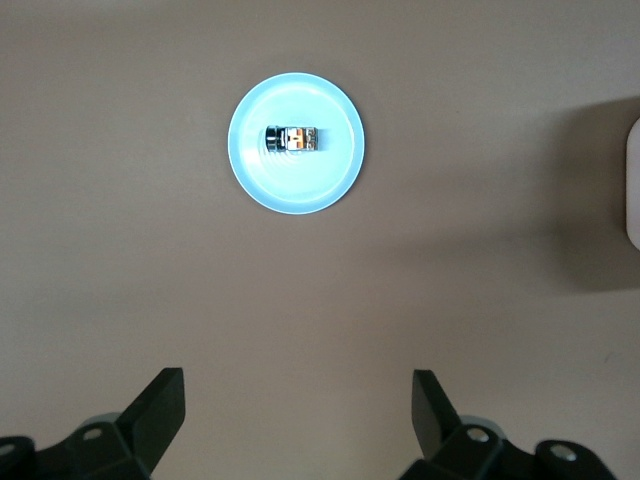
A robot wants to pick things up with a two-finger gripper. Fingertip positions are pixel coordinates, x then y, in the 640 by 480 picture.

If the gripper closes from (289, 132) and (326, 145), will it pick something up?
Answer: No

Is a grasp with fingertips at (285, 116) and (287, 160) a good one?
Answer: Yes

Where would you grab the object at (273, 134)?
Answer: [[292, 120], [293, 158]]

